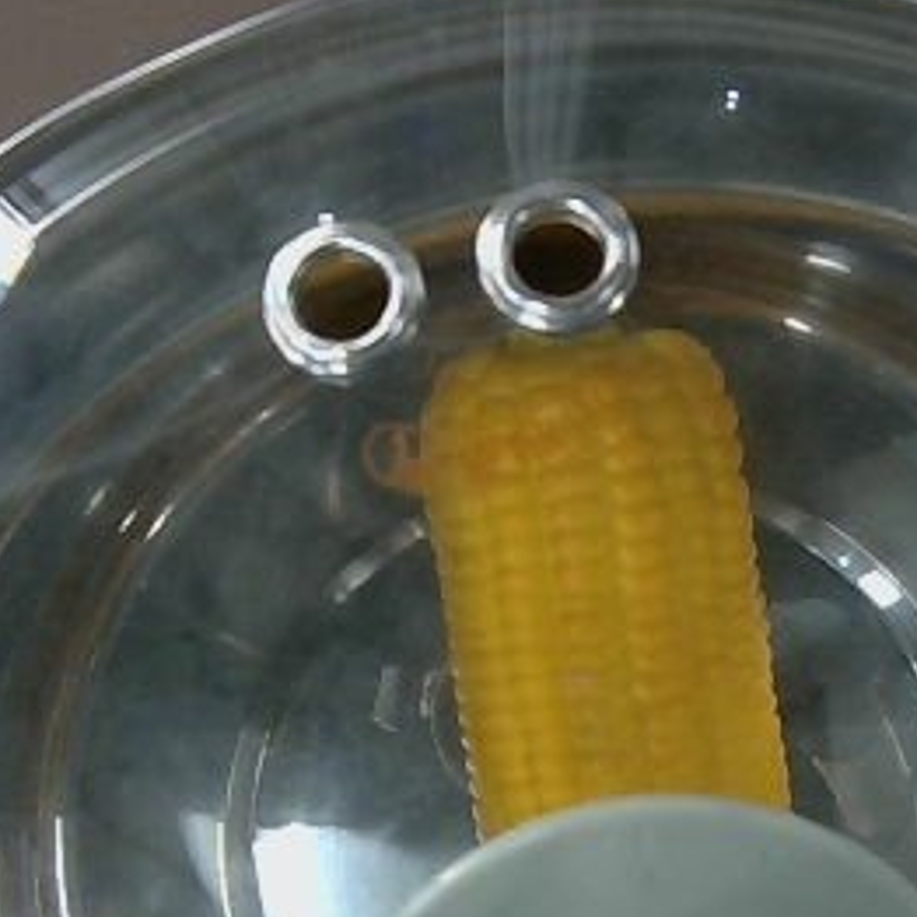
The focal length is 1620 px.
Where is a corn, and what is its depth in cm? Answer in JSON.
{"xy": [586, 463], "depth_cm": 22.4}
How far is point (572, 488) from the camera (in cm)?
22.4
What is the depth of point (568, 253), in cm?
21.8
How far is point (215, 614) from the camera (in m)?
0.251
